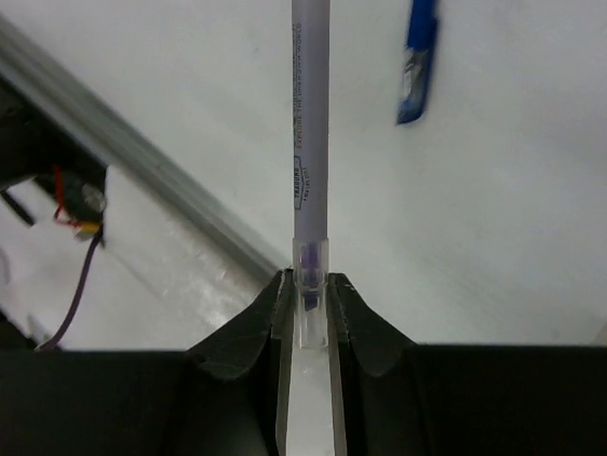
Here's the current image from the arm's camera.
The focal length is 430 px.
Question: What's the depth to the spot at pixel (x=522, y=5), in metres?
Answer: 0.163 metres

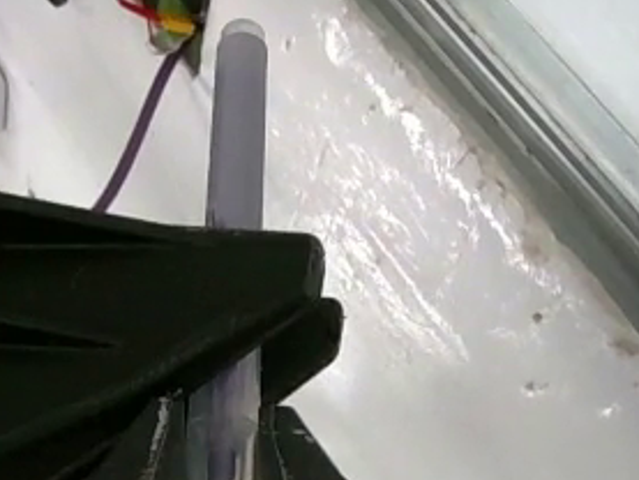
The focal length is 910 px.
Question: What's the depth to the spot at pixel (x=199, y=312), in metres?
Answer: 0.146 metres

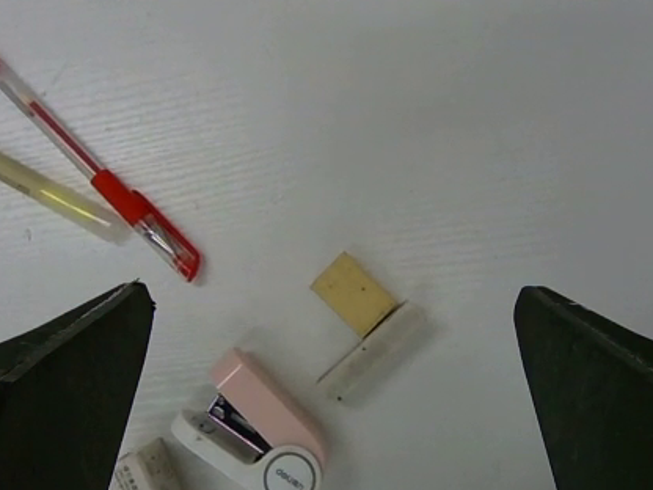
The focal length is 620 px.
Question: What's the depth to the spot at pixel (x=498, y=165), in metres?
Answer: 0.278 metres

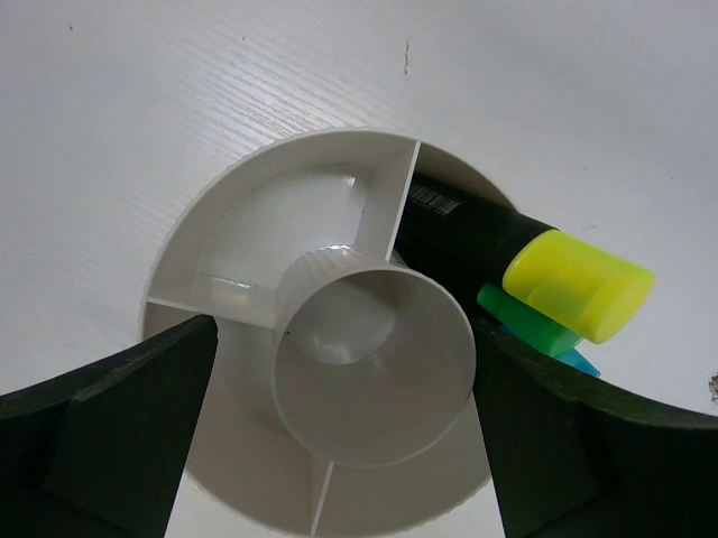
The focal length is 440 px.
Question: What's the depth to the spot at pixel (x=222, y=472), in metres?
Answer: 0.162 metres

